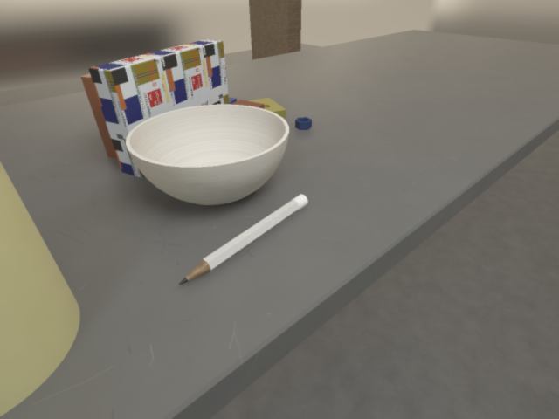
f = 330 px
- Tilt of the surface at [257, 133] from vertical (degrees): 23
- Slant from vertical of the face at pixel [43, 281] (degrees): 0
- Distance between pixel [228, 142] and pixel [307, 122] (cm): 12.4
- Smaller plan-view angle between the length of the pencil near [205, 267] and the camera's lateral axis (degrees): 49
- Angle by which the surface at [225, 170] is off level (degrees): 82
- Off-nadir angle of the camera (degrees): 55
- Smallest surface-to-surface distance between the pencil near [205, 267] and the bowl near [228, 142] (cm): 2.5
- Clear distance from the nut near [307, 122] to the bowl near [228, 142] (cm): 10.2
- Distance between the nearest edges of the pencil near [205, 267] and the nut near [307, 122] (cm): 16.7
